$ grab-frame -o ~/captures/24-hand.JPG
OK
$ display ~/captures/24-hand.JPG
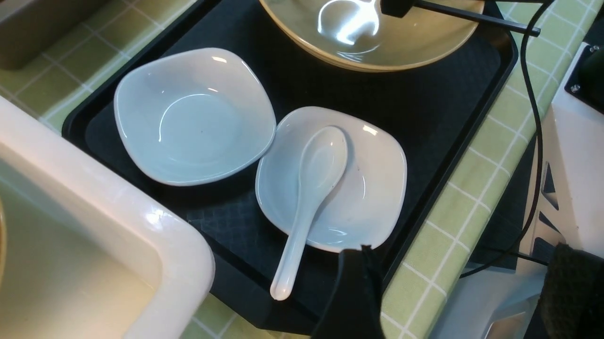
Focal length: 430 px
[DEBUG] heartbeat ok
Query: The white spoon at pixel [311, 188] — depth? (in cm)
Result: 37cm.
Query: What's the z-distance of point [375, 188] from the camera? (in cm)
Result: 38cm.
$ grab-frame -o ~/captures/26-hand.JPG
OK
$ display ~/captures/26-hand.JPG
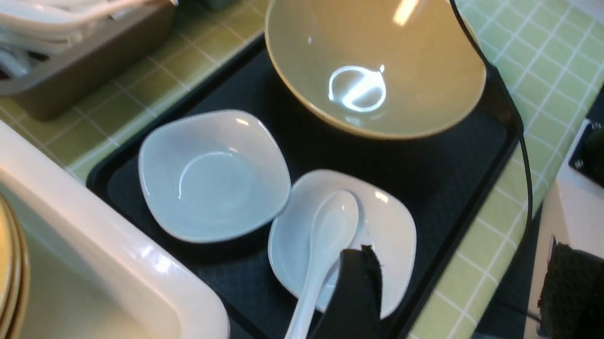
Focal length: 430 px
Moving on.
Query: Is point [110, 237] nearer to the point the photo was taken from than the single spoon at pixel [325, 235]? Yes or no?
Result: Yes.
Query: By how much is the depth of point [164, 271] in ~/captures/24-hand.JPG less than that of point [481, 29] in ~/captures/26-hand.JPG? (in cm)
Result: 38cm.
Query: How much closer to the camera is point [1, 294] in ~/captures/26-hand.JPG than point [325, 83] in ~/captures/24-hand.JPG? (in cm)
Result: 19cm.
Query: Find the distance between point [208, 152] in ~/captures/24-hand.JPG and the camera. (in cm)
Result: 38cm.
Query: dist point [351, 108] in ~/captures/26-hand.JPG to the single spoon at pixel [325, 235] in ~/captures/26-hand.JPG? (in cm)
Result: 16cm.
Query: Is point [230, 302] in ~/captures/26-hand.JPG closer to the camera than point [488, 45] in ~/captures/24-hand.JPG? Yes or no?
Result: Yes.
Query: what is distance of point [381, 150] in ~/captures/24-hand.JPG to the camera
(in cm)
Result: 38cm.
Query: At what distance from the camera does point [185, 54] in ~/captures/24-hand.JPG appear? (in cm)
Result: 39cm.
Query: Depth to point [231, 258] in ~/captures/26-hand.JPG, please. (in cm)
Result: 38cm.
